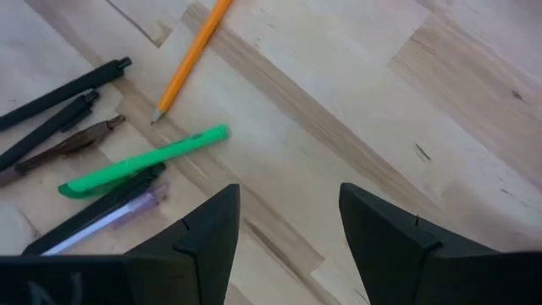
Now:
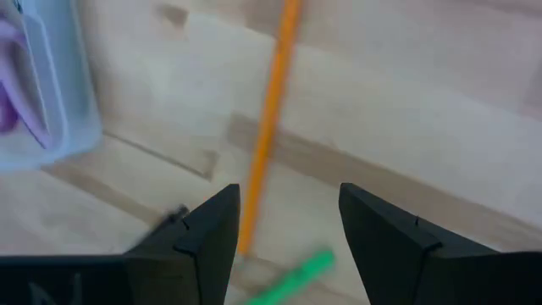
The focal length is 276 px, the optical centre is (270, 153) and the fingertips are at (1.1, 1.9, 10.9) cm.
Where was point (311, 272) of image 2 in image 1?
[205, 136]
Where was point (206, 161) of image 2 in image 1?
[160, 31]
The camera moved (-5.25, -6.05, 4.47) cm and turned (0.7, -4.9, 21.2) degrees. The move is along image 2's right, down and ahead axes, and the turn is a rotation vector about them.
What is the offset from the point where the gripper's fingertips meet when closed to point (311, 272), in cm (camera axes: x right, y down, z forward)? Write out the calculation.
Same point in image 1: (205, 136)
Lens distortion: small
Without the rotation = (205, 136) rotated by (-0.7, 4.9, -21.2) degrees = (228, 160)
Disparity in y = 160 - 272 = -112 px
Pixels from centre = 160 - 153 = 7 px
Depth = (focal length * move down - pixels from centre * move ahead) / disparity = (276 * (-6.05) - 7 * 4.47) / (-112) = (-1669.8 - 31.29) / (-112) = -1701.09 / (-112) = 15.2 cm
Right of the camera = (x - centre x) * depth / focal length = (311 - 270) * 15.2 / 276 = 2.3 cm
Down from the camera = (y - centre y) * depth / focal length = (272 - 153) * 15.2 / 276 = 6.6 cm
Offset = (right, down, depth) - fingertips = (2.3, 6.6, 15.2) - (1.1, 1.9, 10.9) = (1.2, 4.7, 4.3) cm
Would closing now pinch that exact spot? no
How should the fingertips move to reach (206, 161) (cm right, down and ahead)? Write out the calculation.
Same point in image 1: (160, 31)
Lens distortion: small
Without the rotation = (160, 31) rotated by (-0.7, 4.9, -21.2) degrees = (152, 81)
Disparity in y = 81 - 161 = -80 px
Pixels from centre = 81 - 153 = -72 px
Depth = (focal length * move down - pixels from centre * move ahead) / disparity = (276 * (-6.05) - (-72) * 4.47) / (-80) = (-1669.8 - (-321.84)) / (-80) = -1347.96 / (-80) = 16.8 cm
Right of the camera = (x - centre x) * depth / focal length = (206 - 270) * 16.8 / 276 = -3.9 cm
Down from the camera = (y - centre y) * depth / focal length = (161 - 153) * 16.8 / 276 = 0.5 cm
Offset = (right, down, depth) - fingertips = (-3.9, 0.5, 16.8) - (1.1, 1.9, 10.9) = (-5.0, -1.4, 5.9) cm
Would closing now pinch that exact spot? no
